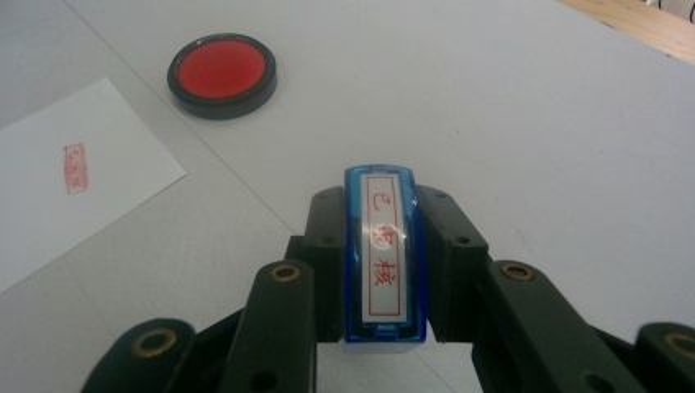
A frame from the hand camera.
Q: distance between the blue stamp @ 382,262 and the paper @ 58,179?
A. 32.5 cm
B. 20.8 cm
B. 20.8 cm
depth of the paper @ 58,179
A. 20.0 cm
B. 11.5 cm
A. 20.0 cm
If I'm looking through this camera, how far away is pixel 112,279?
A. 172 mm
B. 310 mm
A. 172 mm
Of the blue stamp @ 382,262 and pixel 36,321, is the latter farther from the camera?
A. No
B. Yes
B. Yes
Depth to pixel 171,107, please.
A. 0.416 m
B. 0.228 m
B. 0.228 m
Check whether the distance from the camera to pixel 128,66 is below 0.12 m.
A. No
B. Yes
A. No
